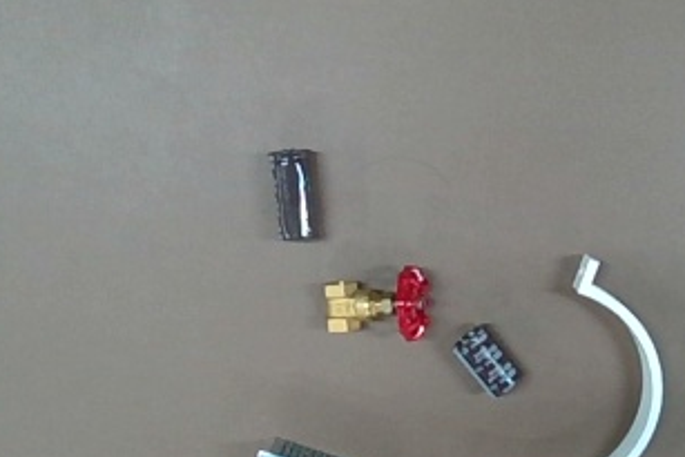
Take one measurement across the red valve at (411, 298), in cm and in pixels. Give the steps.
Real size ~ 5.0 cm
Endpoints: (409, 340), (413, 266)
Size in pixels = sqrt((413 - 409)**2 + (340 - 266)**2) = 74 px
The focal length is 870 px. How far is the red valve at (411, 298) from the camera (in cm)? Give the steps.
Distance from the camera = focal length * real size / size in pixels = 870 * 5.0 / 74 = 58.8 cm
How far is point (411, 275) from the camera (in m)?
0.590
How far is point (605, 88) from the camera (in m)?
0.605
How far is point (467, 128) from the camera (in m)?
0.610
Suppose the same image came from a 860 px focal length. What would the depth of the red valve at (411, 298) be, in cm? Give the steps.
Distance from the camera = focal length * real size / size in pixels = 860 * 5.0 / 74 = 58.1 cm
